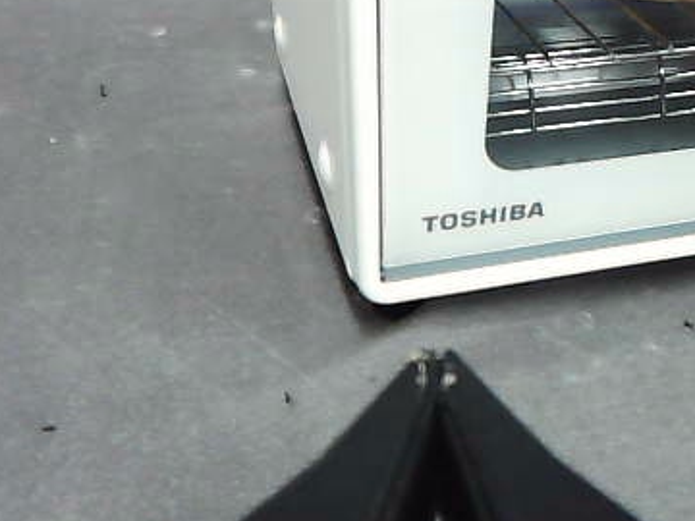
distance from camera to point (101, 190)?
39.9 centimetres.
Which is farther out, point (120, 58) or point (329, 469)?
Point (120, 58).
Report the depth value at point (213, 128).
44.1 centimetres.
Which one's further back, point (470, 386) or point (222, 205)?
Point (222, 205).
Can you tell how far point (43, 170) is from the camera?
41.3 centimetres.
